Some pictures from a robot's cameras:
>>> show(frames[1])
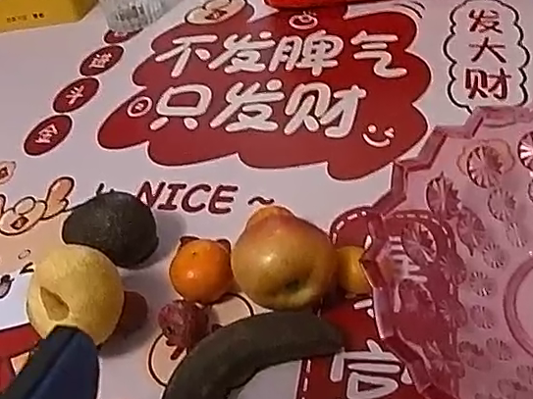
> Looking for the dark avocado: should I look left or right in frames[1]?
Left.
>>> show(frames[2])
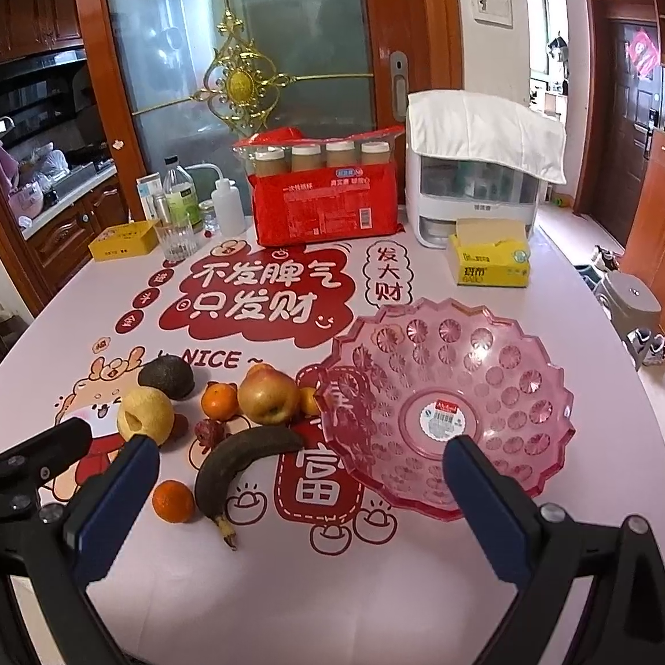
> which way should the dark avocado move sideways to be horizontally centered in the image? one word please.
Right.
